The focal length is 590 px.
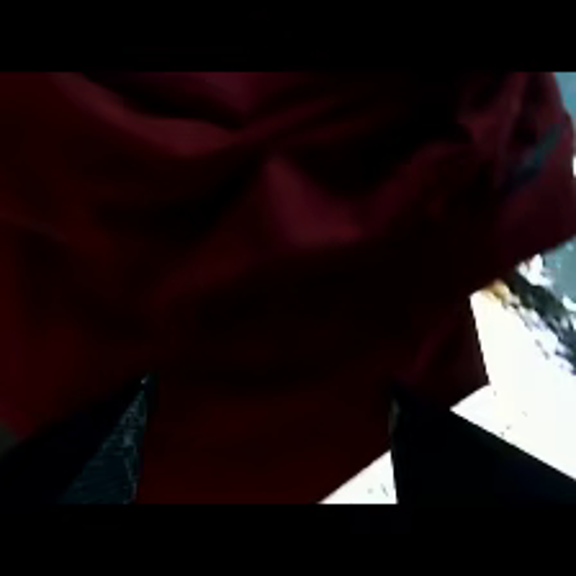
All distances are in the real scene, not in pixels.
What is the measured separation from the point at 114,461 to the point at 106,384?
0.069 m

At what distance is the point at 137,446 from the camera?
152mm

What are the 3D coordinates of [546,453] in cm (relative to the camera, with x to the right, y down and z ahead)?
(10.4, 4.7, 20.7)

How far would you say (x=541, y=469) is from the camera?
4.34 inches

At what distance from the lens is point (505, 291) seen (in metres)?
0.197

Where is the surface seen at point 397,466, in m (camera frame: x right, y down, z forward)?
(0.038, 0.038, 0.152)

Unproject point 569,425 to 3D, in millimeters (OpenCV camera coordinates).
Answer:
(110, 36, 203)

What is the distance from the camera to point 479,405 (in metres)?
0.209

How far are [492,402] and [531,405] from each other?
0.49 inches

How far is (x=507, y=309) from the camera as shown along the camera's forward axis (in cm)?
19.8

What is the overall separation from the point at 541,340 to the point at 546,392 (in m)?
0.019

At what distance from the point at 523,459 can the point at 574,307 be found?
9.7 cm

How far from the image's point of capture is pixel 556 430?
20.5cm

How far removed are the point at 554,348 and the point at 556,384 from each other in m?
0.013

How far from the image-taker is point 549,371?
0.200 meters

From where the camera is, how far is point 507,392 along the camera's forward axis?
0.206m

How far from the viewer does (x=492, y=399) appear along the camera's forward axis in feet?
0.680
